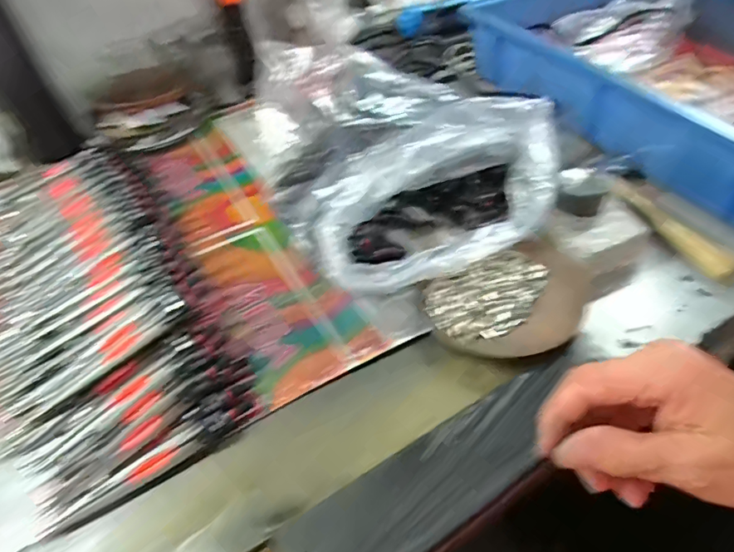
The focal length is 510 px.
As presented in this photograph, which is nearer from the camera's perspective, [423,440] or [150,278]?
[423,440]

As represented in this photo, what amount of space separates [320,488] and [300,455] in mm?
24

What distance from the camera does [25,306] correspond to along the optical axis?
0.390 m

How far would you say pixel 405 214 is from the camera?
44.4cm

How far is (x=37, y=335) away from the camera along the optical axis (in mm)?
364

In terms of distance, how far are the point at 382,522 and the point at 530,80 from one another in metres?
0.483

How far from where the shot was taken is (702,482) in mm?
215

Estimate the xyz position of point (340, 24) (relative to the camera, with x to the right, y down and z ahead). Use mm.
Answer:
(-35, -323, 651)

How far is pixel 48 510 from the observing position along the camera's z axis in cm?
28.5

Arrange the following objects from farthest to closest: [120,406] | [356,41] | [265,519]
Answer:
[356,41] → [120,406] → [265,519]

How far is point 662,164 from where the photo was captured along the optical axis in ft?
1.558

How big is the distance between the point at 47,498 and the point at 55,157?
0.417 meters

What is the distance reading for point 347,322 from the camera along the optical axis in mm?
371

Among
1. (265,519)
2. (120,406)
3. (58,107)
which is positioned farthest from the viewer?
(58,107)

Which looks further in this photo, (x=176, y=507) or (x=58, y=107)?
(x=58, y=107)

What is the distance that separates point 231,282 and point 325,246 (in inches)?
3.81

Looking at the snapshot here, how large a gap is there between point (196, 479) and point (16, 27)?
19.15 inches

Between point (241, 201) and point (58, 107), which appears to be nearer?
point (241, 201)

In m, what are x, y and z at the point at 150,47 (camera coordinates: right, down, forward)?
(-0.258, -0.271, 0.603)

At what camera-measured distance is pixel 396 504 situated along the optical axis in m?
0.279

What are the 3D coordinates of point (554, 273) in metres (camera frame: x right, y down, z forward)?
(0.139, -0.002, 0.376)

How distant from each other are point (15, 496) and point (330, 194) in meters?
0.285

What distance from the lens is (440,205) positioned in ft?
1.477
